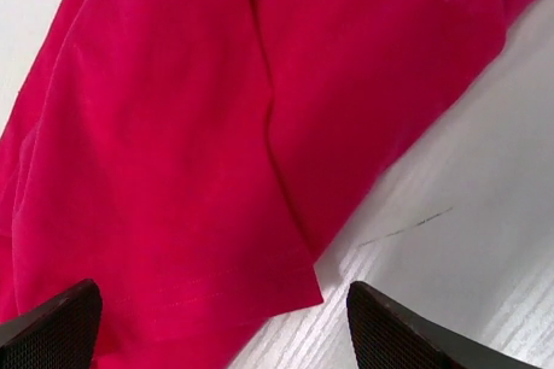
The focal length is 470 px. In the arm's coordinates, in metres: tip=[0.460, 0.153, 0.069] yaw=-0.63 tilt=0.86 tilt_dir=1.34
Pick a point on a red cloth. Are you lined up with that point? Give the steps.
Red cloth: pixel (221, 95)
Going straight down, the gripper lands at: (259, 274)
Error right in the image ≈ -0.014 m
Error up in the image ≈ 0.067 m
Image right, in the arm's axes = (cos(yaw), sin(yaw)) = (cos(-0.63), sin(-0.63)) = (0.808, -0.589)
Image up, in the arm's axes = (-sin(yaw), cos(yaw)) = (0.589, 0.808)
Move = error right × image right + error up × image up = -0.014 × (0.808, -0.589) + 0.067 × (0.589, 0.808) = (0.028, 0.062) m
Goal = tip + move = (0.460, 0.153) + (0.028, 0.062) = (0.488, 0.215) m
Distance to move = √(0.028² + 0.062²) = 0.068 m
Lined up (within 0.02 m)? 0.068 ≥ 0.02, so no
